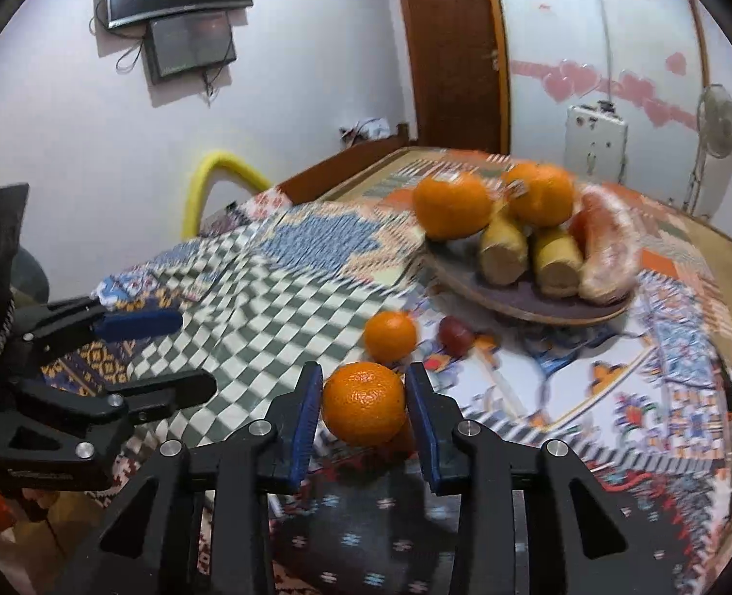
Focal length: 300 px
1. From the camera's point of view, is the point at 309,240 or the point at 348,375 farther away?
point at 309,240
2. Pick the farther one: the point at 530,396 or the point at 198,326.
point at 198,326
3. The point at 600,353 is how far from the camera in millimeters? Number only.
158
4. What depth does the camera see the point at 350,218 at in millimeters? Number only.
360
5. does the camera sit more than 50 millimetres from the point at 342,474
Yep
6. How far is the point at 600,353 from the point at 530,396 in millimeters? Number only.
71
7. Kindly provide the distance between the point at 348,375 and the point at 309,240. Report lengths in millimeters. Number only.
240
